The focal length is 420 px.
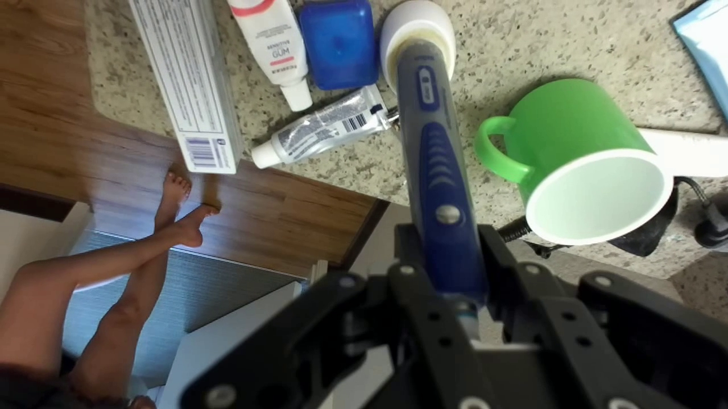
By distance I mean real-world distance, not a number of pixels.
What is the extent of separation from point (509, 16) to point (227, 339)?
2314 mm

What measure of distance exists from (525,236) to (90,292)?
2273 mm

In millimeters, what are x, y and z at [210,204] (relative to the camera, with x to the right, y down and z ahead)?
(-634, -2, 1686)

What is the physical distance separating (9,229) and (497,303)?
1.934 m

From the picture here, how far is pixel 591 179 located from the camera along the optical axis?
231mm

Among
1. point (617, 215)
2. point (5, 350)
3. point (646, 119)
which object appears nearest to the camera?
point (617, 215)

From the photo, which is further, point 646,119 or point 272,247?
point 272,247

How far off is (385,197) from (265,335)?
26.9cm

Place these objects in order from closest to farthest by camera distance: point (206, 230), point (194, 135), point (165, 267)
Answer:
point (194, 135)
point (165, 267)
point (206, 230)

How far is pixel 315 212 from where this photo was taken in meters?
1.722

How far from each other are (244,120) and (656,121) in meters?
0.300

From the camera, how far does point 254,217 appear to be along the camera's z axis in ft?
5.762

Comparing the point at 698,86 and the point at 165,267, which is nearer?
the point at 698,86

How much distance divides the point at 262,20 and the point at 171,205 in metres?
1.538

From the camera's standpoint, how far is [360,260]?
1.752m

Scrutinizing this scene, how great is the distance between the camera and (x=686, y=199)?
14.04 inches

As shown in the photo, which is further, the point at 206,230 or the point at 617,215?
the point at 206,230

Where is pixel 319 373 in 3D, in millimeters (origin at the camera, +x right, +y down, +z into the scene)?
(-12, 42, 104)

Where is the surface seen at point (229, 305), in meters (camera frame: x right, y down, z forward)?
(-0.763, 0.558, 2.313)

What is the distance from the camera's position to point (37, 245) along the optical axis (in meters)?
1.532

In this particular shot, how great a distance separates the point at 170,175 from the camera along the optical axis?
5.161 ft

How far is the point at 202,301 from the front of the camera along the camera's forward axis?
2.267 m

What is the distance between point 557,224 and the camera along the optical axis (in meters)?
0.254
